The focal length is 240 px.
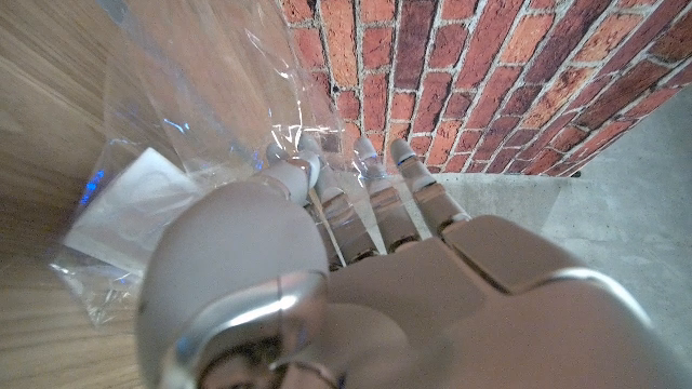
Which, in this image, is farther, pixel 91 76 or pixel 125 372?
pixel 125 372

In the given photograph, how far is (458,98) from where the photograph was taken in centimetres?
56.9

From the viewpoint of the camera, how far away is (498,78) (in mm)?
515

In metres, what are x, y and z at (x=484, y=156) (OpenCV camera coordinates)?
(0.454, -0.129, 0.759)

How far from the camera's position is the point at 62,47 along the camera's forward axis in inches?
5.52

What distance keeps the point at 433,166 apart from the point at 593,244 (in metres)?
0.557

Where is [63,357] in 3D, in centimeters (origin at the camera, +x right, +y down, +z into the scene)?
(-16.8, 8.7, 14.5)

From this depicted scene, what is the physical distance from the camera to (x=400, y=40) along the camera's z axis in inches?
17.94

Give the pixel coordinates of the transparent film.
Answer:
(195, 97)

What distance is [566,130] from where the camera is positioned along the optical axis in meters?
0.641

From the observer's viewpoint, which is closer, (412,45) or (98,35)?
(98,35)

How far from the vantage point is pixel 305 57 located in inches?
19.75

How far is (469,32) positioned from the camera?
17.14 inches

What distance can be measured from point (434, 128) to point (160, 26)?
0.621 m

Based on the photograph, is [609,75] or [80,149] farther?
[609,75]

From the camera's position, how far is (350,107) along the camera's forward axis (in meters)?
0.620

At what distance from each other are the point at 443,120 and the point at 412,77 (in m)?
0.165

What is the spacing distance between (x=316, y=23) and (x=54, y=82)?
1.313ft
